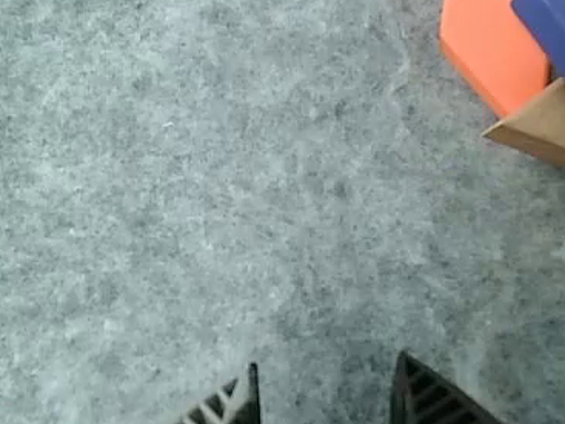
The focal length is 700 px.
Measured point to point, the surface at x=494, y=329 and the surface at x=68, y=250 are 9.7 cm apart.
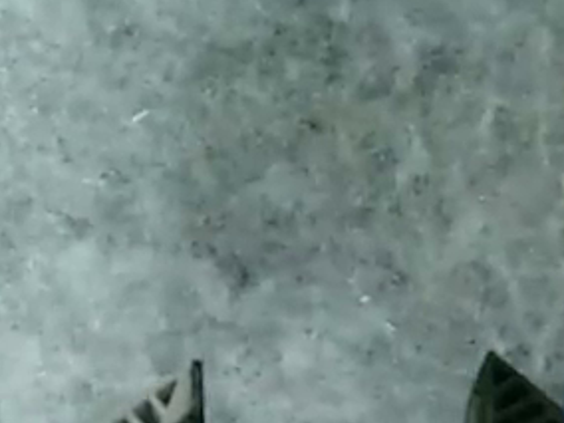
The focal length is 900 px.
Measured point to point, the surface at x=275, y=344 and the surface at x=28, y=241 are 3.8 cm apart.
